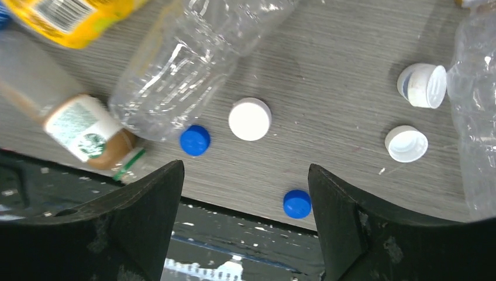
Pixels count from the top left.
- Where would the white cap at (407, 143) land, bottom or top, once the image is given a quarter-turn counterclockwise?
= top
- To bring the blue cap at (195, 137) horizontally closer to the white cap at (407, 143), is moving it leftward in the image the wrong way?
= yes
